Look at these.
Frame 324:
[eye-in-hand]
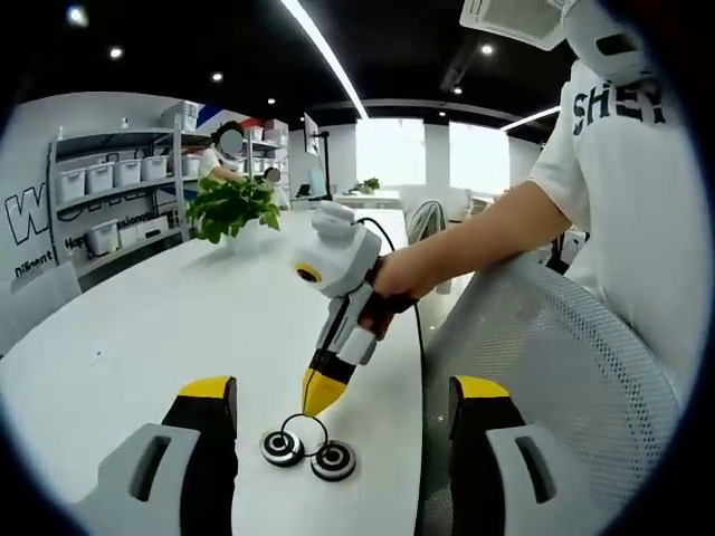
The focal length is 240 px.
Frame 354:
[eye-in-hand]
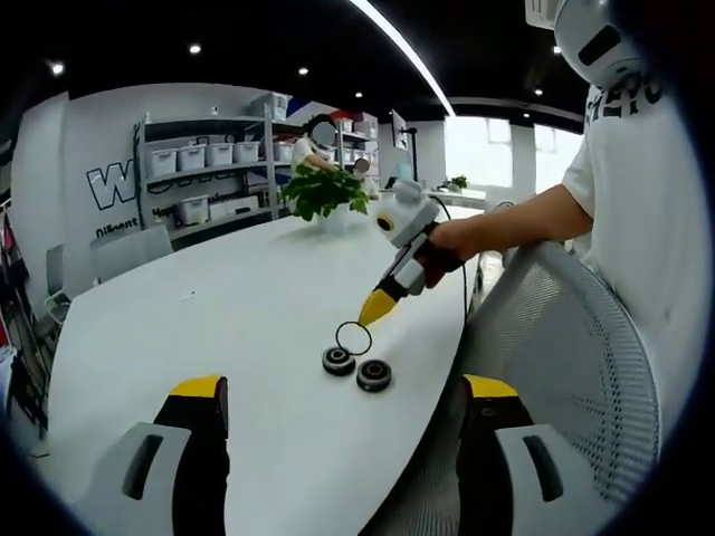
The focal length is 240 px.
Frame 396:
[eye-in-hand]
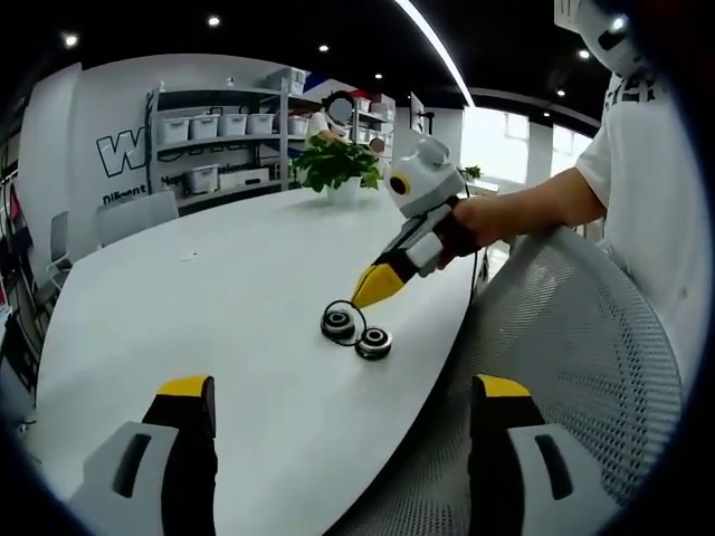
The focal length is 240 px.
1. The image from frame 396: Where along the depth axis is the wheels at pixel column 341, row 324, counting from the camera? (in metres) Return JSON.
{"result_m": 0.28}
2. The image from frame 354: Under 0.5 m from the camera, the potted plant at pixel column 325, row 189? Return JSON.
{"result": false}
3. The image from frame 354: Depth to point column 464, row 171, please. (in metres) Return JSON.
{"result_m": 4.79}
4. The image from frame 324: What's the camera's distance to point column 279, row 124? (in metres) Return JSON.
{"result_m": 4.00}
